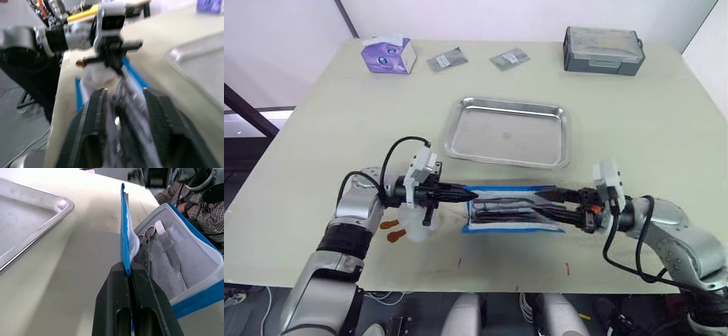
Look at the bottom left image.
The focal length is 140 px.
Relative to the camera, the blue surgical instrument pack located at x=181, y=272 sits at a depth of 12.8cm.
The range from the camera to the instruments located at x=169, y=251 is 15.5cm.
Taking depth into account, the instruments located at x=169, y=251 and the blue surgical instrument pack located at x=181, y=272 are 3.4cm apart.
